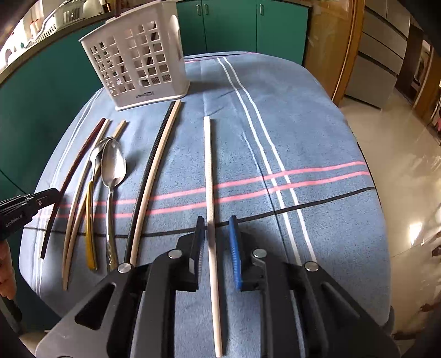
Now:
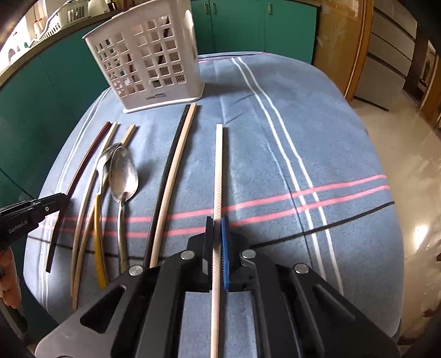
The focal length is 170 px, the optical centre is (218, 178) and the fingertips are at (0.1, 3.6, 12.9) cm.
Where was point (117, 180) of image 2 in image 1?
[107, 168]
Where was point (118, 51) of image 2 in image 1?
[111, 53]
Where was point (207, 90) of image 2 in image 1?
[192, 88]
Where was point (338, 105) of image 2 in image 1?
[318, 98]
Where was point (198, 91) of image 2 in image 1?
[183, 88]
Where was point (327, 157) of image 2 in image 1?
[301, 144]
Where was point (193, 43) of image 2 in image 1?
[178, 46]
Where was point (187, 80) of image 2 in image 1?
[172, 79]
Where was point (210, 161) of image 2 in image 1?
[191, 149]
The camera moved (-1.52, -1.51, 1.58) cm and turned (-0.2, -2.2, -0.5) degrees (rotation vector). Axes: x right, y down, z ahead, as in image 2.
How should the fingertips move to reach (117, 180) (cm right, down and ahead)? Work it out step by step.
Same point in image 1: (107, 168)
Lens distortion: too large to triangulate
Depth: about 14.8 cm
Right of the camera: about -10.1 cm
Down from the camera: about 0.1 cm
Offset = (right, down, depth) - fingertips = (-10.1, 0.1, 14.8) - (0.1, 3.6, 12.9) = (-10.2, -3.5, 1.9) cm
If I closed now, would that point be between the fingertips? no
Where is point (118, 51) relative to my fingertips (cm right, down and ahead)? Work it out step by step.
Same point in image 1: (111, 53)
Lens distortion: too large to triangulate
Depth: about 14.1 cm
Right of the camera: about -12.7 cm
Down from the camera: about -16.2 cm
Offset = (right, down, depth) - fingertips = (-12.7, -16.2, 14.1) - (0.1, 3.6, 12.9) = (-12.8, -19.8, 1.2) cm
If I closed now, would that point be between the fingertips? no
